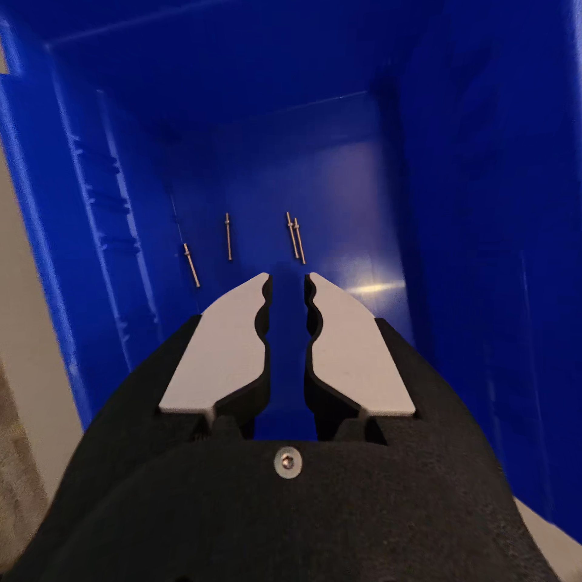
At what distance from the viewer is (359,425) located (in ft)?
0.195

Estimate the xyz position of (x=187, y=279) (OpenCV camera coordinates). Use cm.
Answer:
(-8.3, -0.9, 19.6)

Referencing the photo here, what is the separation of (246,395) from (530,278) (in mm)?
136

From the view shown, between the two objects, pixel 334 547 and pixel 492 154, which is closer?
pixel 334 547

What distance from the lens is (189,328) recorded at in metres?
0.088

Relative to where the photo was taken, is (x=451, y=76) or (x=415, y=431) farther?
(x=451, y=76)

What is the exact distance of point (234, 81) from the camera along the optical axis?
15.0cm

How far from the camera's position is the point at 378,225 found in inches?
7.51

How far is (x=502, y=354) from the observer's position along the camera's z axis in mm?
136

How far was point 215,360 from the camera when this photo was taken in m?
0.076

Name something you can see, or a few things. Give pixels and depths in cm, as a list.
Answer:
- blue bin (362, 189): 18.9 cm

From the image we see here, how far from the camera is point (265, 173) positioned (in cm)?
18.9

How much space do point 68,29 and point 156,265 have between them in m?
0.112

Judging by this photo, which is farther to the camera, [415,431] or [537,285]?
[537,285]

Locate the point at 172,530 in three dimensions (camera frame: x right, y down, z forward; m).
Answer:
(-0.020, 0.040, 0.041)

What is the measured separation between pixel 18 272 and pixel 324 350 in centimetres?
27.0

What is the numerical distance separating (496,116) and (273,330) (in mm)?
180

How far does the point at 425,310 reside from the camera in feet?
0.645
